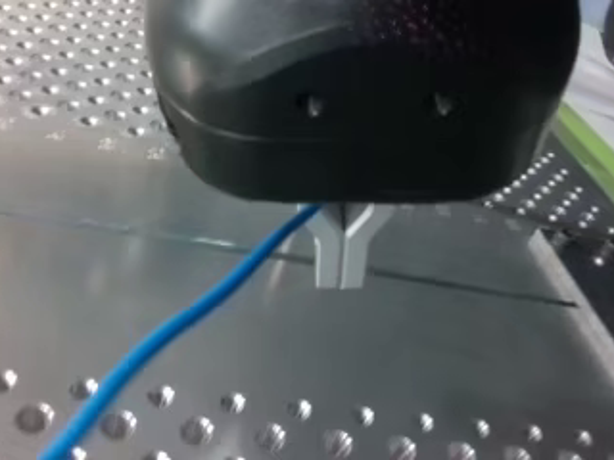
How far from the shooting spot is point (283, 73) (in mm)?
77

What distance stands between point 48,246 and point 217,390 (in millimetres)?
75

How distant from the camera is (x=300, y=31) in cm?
7.5

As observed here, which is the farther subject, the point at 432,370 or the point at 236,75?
the point at 432,370

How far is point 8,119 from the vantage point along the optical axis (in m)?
0.237

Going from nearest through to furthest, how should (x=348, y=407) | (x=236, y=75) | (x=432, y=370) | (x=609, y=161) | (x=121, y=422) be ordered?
(x=236, y=75), (x=121, y=422), (x=348, y=407), (x=432, y=370), (x=609, y=161)

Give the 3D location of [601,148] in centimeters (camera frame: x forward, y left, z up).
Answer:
(43.7, -21.7, 6.0)

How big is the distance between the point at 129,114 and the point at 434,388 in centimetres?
18.1

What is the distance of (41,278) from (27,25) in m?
0.191

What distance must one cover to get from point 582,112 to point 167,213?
0.407m

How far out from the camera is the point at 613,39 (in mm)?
865

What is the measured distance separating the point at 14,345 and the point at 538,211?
0.267 m

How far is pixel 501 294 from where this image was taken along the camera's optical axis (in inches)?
9.83

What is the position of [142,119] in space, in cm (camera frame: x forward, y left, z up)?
(26.9, 7.6, 5.1)

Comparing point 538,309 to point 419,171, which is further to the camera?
point 538,309

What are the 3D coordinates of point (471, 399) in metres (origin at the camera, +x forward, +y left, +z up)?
(0.194, -0.055, -0.057)

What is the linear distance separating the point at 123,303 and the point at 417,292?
0.113 metres

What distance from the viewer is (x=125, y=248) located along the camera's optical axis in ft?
0.653

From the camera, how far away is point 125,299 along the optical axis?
0.181m

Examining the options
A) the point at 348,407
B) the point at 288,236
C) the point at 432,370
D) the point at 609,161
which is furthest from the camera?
the point at 609,161

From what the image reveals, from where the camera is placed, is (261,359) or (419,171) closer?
(419,171)

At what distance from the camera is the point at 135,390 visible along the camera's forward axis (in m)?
0.157

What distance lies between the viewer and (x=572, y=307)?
258 mm
